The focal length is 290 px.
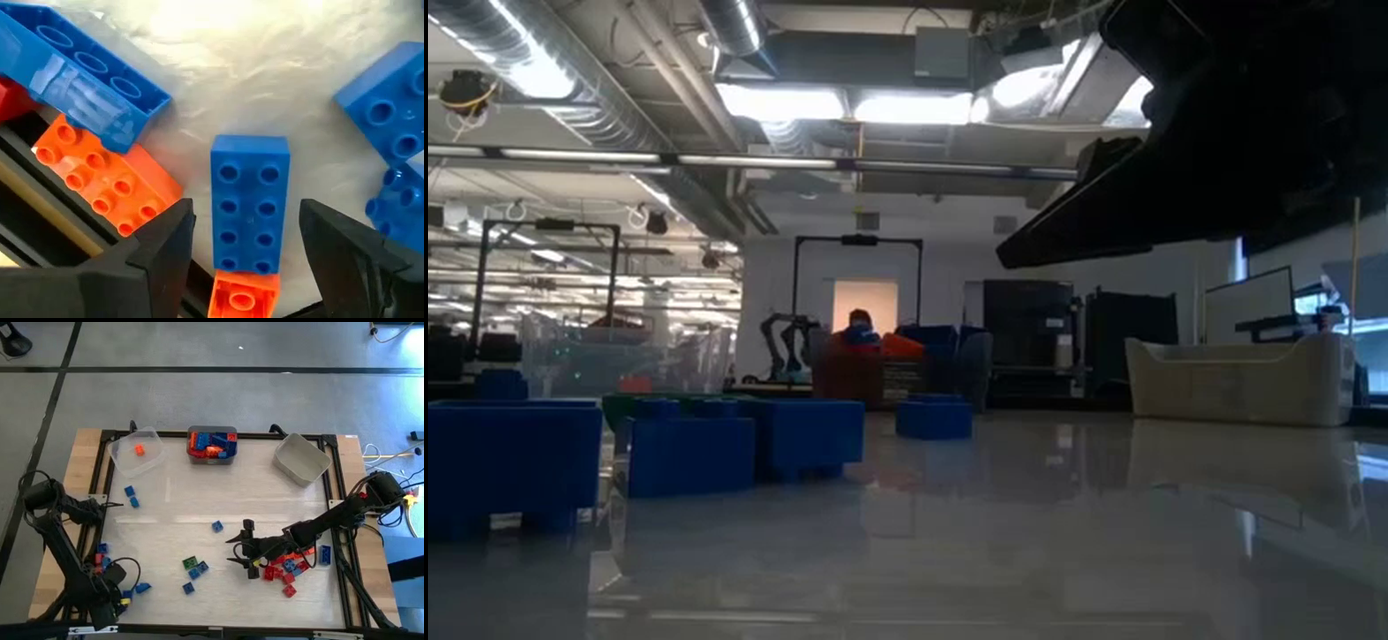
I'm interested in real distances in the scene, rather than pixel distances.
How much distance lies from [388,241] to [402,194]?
5.3 centimetres

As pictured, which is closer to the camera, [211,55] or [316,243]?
[316,243]

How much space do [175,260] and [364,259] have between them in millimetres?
48

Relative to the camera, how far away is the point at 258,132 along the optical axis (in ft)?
0.42

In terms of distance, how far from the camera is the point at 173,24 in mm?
114

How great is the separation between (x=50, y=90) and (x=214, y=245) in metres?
0.09

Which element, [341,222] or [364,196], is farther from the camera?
[364,196]

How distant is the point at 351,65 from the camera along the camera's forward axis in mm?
111

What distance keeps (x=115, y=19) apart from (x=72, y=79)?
0.04 m

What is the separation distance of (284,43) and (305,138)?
0.04 meters

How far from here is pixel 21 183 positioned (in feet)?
0.48

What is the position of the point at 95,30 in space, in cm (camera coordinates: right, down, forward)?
(-4.9, -5.4, 11.9)

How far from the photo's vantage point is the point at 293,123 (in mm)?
125

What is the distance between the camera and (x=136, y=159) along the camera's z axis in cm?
12.8

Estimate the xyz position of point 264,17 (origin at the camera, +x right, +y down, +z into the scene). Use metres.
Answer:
(0.020, -0.054, 0.108)

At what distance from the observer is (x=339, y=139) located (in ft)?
0.41

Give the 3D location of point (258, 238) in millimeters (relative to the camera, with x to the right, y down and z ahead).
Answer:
(20, 34, 121)

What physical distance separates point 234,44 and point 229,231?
0.08 metres

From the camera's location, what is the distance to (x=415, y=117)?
0.317ft

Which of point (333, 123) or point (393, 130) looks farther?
point (333, 123)

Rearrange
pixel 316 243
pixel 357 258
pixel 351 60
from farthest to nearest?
1. pixel 351 60
2. pixel 316 243
3. pixel 357 258

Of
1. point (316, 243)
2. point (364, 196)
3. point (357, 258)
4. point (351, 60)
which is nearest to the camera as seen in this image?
point (357, 258)

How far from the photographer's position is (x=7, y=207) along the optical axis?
149mm
